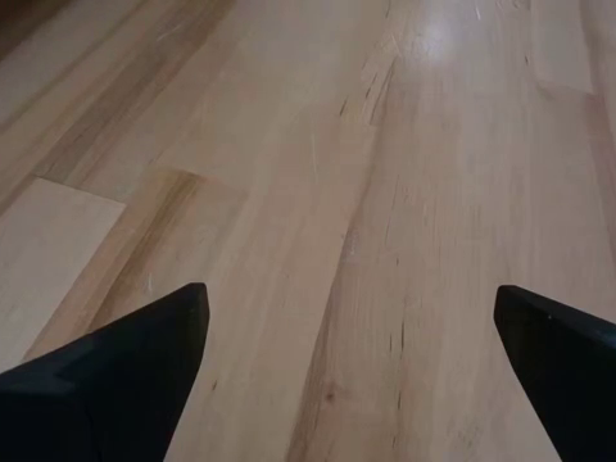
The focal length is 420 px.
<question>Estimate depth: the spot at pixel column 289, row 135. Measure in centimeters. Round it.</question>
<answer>The camera is separated from the spot at pixel column 289, row 135 by 22 cm.</answer>
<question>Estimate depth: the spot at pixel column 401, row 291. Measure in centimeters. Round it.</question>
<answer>The camera is separated from the spot at pixel column 401, row 291 by 17 cm.</answer>
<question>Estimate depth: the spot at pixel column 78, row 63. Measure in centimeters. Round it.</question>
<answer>The camera is separated from the spot at pixel column 78, row 63 by 23 cm.</answer>
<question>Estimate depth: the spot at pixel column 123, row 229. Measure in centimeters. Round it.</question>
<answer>The camera is separated from the spot at pixel column 123, row 229 by 17 cm.</answer>
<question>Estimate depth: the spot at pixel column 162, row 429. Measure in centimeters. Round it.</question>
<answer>The camera is separated from the spot at pixel column 162, row 429 by 8 cm.</answer>
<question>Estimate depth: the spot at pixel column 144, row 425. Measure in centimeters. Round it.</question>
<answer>The camera is separated from the spot at pixel column 144, row 425 by 8 cm.</answer>
